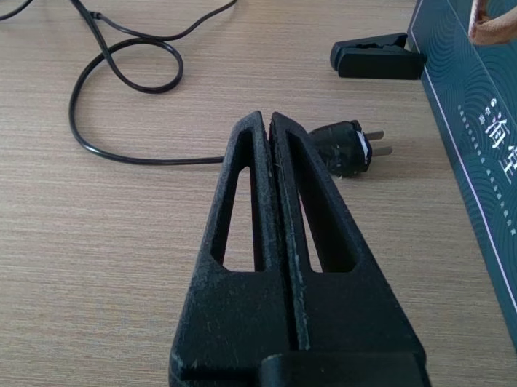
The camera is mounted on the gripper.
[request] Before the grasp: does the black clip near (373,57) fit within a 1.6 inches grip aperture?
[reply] Yes
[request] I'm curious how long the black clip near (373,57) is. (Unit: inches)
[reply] 2.6 inches
